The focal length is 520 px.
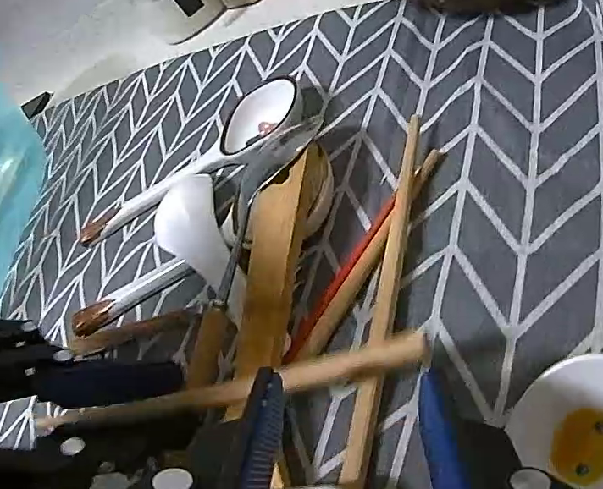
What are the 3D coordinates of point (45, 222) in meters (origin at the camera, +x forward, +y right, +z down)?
(0.371, -0.200, -0.018)

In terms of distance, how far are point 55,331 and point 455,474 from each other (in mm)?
269

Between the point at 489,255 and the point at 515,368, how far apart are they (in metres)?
0.042

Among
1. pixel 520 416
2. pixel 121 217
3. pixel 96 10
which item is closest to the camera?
pixel 520 416

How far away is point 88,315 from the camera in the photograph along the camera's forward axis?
10.40 inches

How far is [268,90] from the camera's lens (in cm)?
26.8

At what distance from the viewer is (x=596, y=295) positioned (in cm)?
14.3

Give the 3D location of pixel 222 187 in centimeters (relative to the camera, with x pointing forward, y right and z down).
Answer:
(25.1, -3.9, -2.8)

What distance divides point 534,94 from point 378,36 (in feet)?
0.349

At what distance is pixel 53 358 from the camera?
0.184m

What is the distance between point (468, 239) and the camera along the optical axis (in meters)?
0.178

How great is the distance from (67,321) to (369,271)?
0.190 metres

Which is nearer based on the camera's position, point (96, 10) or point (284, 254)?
point (284, 254)

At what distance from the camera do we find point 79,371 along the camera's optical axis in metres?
0.184

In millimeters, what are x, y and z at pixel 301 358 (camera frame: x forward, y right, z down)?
(185, 0, 41)

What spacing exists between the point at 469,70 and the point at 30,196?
1.161 ft

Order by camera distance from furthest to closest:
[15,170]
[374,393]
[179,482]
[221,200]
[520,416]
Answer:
[15,170]
[221,200]
[374,393]
[520,416]
[179,482]

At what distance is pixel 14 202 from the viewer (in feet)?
1.230

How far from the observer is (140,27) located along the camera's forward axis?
1.640 ft

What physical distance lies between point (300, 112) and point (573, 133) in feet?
0.415

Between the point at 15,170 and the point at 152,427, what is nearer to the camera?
the point at 152,427

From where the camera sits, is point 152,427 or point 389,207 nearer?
point 152,427

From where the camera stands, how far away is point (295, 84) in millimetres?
249
